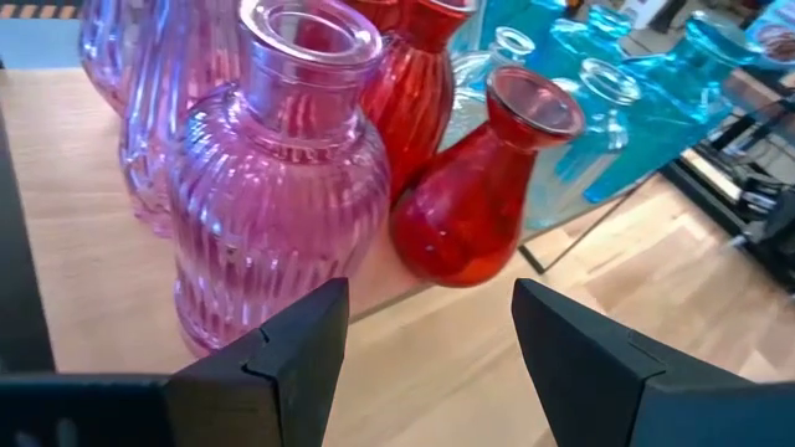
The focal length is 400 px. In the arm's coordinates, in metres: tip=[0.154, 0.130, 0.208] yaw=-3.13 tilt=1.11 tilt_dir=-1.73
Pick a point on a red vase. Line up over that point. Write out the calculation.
Red vase: pixel (478, 186)
Spot straight below the gripper: below the picture
Gap right in the picture ≈ 0.030 m
Gap up in the picture ≈ 0.071 m
Picture right, in the arm's axes = (cos(yaw), sin(yaw)) = (cos(-3.13), sin(-3.13)) = (-1.000, -0.012)
Picture up, in the arm's axes = (-sin(yaw), cos(yaw)) = (0.012, -1.000)
Move = gap right * picture right + gap up * picture up = 0.030 * (-1.000, -0.012) + 0.071 * (0.012, -1.000) = (-0.029, -0.071) m
Target = tip + move = (0.154, 0.130) + (-0.029, -0.071) = (0.125, 0.059) m
Length of the move = sqrt((-0.029)^2 + (-0.071)^2) = 0.077 m
Already lined up (within 0.02 m)? 0.077 >= 0.02, so no
